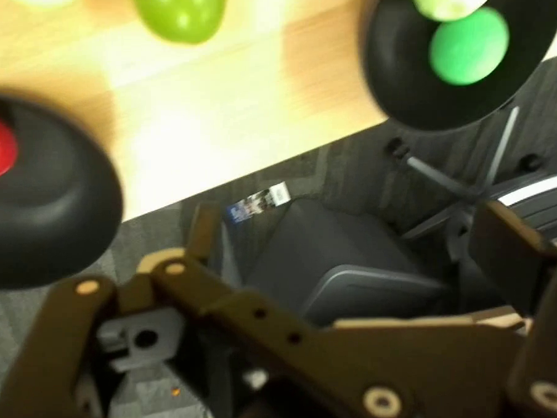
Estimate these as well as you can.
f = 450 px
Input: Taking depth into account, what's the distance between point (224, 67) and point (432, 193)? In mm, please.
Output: 1221 millimeters
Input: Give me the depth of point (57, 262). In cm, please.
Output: 38.8 centimeters
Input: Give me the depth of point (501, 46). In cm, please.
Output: 35.9 centimeters
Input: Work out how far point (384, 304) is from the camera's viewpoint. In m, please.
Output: 1.183 meters
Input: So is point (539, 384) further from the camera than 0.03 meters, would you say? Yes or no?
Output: yes
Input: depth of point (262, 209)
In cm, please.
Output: 134.9 centimeters
